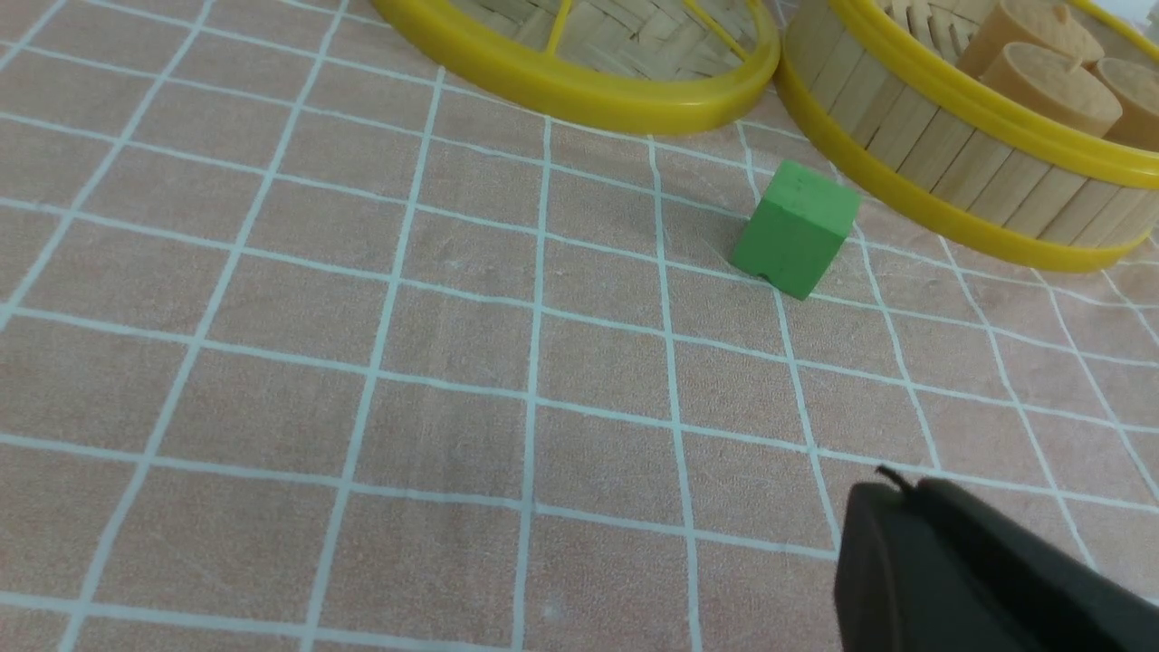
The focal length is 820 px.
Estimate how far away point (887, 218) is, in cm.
38.3
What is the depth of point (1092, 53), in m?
0.415
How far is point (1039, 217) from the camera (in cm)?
37.2
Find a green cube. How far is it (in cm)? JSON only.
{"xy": [795, 228], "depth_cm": 30.7}
